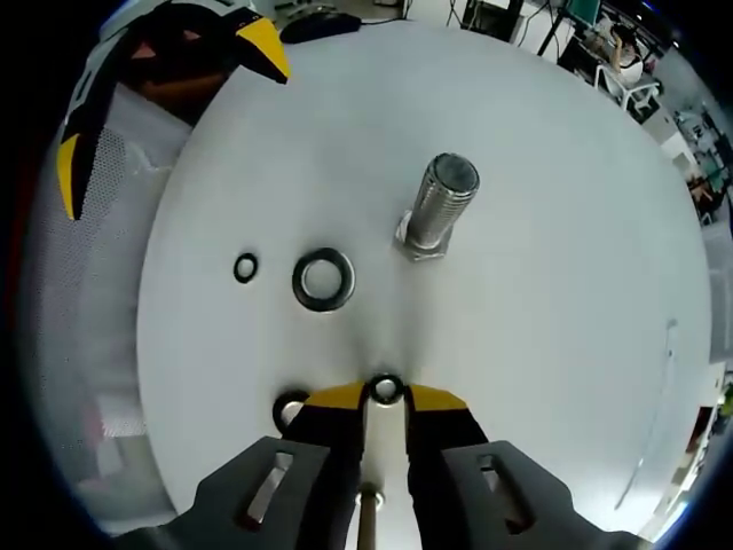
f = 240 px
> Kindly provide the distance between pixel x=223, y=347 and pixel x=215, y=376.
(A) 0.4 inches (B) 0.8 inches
B
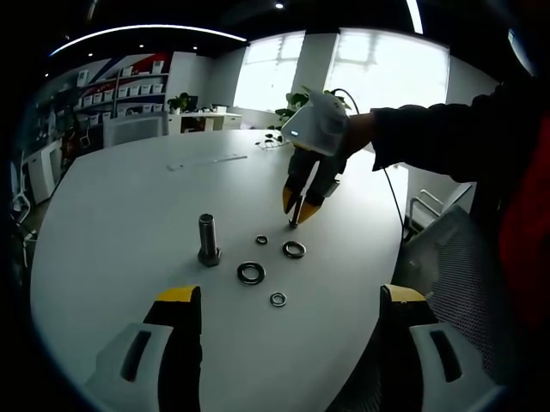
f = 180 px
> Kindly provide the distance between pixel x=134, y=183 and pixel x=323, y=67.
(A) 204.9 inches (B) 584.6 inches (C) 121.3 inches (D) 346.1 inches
C
